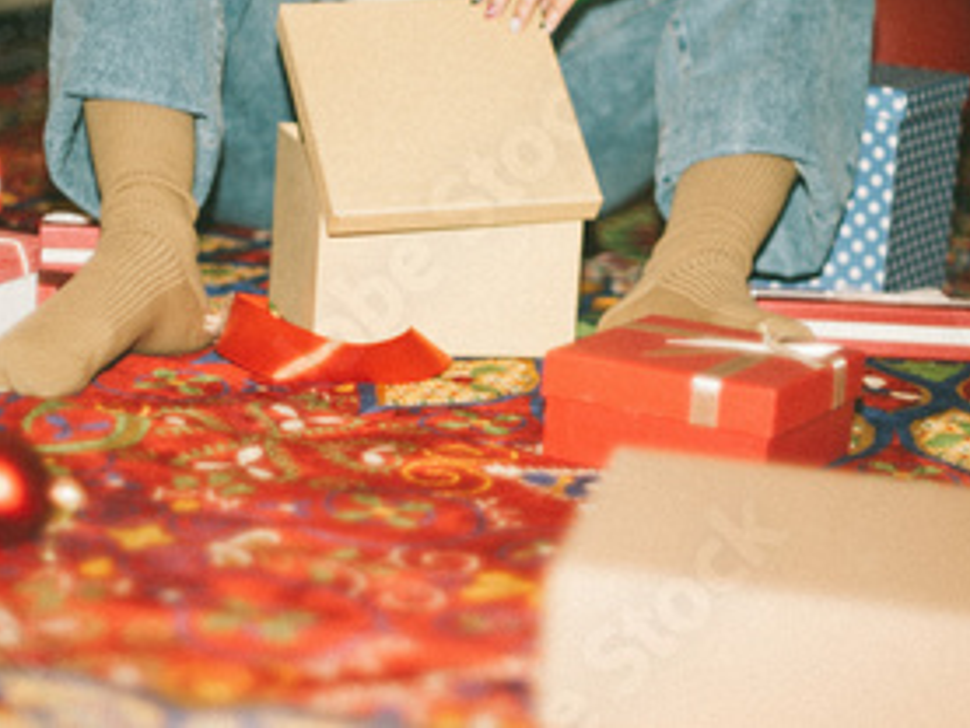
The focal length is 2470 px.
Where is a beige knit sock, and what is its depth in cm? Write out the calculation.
Position in the image: (120, 264)
Edges: (64, 393), (183, 113)
Apparent size = √((183 - 64)² + (393 - 113)²) = 304 px
Actual size ≈ 16.6 cm
Distance from the camera = focal length × actual size / apparent size = 2470 × 16.6 / 304 = 134.9 cm
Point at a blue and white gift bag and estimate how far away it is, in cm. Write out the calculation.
Position in the image: (898, 187)
Edges: (866, 288), (936, 71)
Apparent size = √((936 - 866)² + (288 - 71)²) = 228 px
Actual size ≈ 14.8 cm
Distance from the camera = focal length × actual size / apparent size = 2470 × 14.8 / 228 = 160.3 cm
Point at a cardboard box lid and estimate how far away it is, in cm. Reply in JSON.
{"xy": [835, 533], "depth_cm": 103.7}
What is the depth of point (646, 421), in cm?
125.4
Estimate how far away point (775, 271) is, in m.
1.53
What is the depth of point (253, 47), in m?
1.53
